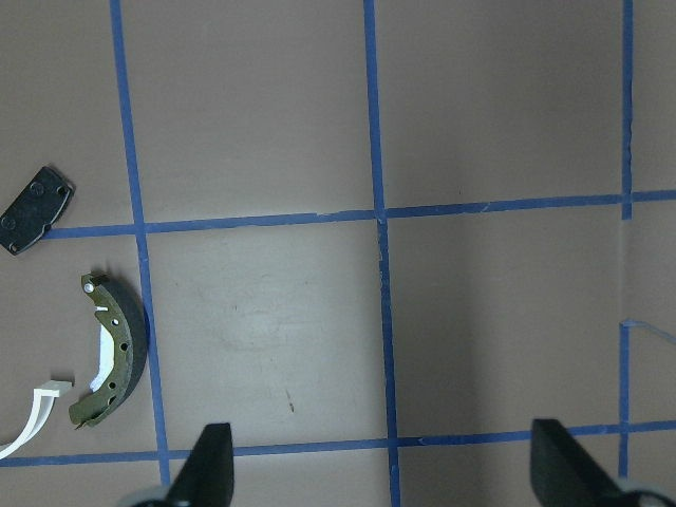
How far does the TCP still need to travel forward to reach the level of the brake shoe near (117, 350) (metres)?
0.309 metres

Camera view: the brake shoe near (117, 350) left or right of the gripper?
Left

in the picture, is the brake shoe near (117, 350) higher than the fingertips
Yes

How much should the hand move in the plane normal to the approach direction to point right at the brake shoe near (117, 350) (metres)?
0.232 metres left, 0.070 metres down

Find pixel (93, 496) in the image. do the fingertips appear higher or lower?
Higher

